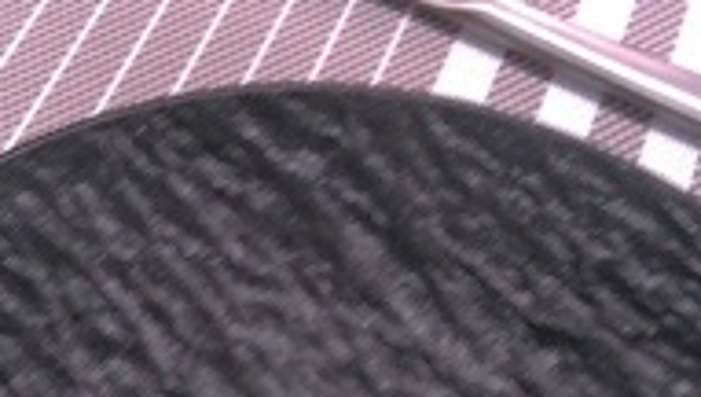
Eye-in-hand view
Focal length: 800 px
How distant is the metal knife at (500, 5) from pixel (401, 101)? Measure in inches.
2.0in
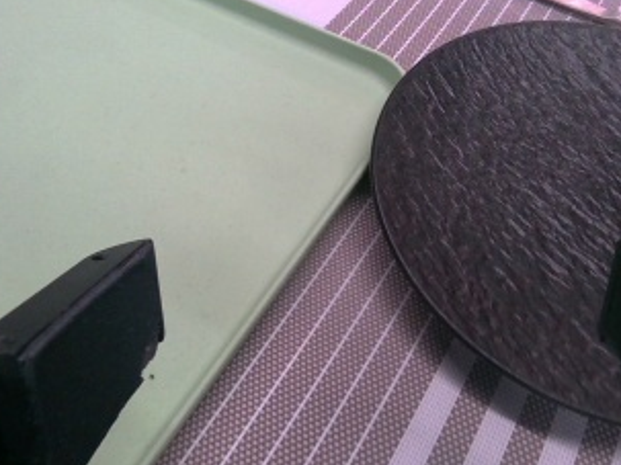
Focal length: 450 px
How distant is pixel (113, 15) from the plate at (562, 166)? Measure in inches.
11.0in
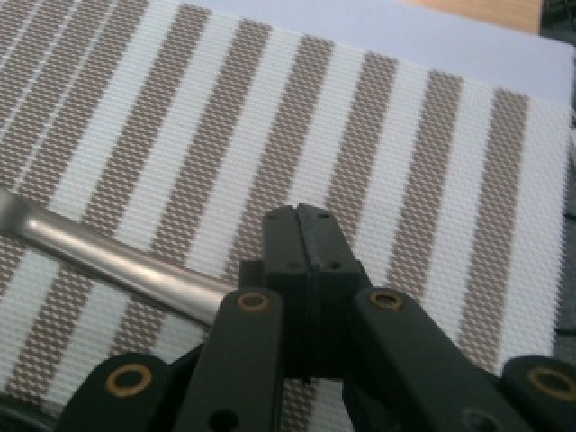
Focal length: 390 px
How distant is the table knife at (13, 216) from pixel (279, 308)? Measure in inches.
3.5in
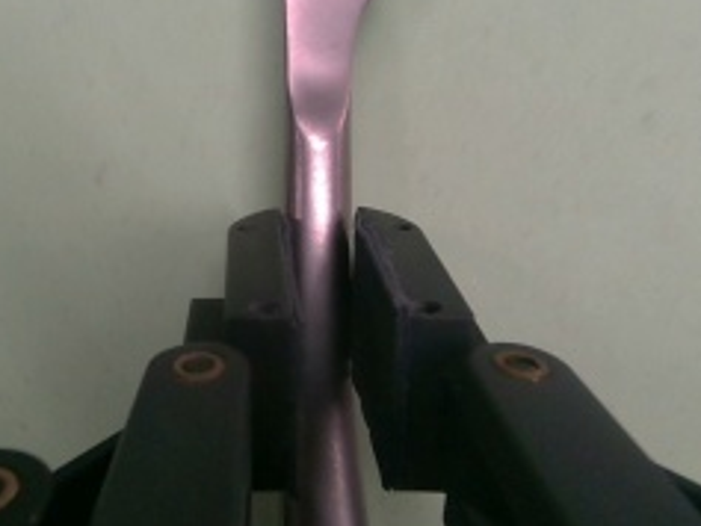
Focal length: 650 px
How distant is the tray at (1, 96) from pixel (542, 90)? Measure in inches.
4.3in
